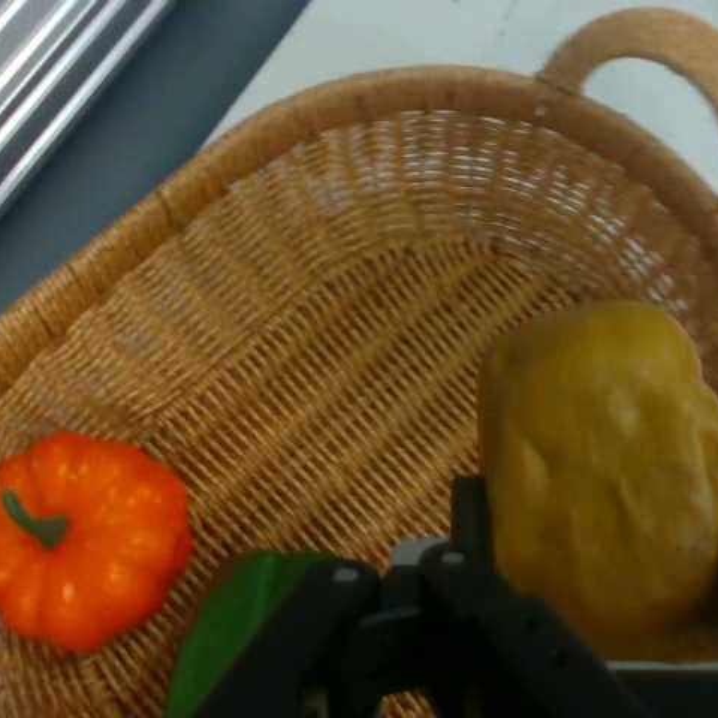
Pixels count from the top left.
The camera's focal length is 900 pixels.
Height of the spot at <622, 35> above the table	121 millimeters
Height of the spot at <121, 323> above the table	51 millimeters
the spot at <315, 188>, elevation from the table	45 millimeters
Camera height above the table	395 millimeters
